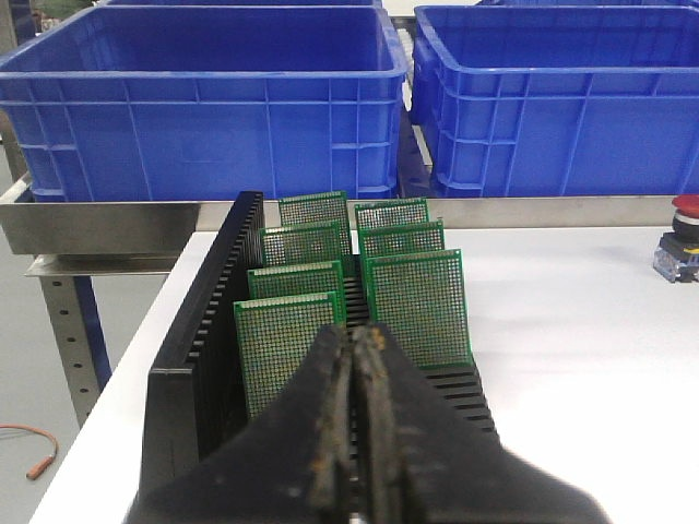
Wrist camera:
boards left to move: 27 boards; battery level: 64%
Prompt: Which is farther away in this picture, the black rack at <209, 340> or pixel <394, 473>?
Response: black rack at <209, 340>

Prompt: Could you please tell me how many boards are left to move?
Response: There are 27 boards left to move.

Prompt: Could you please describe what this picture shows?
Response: A dark gripper reaches toward a black rack holding upright green perforated boards on a white table, with blue plastic crates behind it.

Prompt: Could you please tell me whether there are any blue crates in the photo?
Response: Yes, there are.

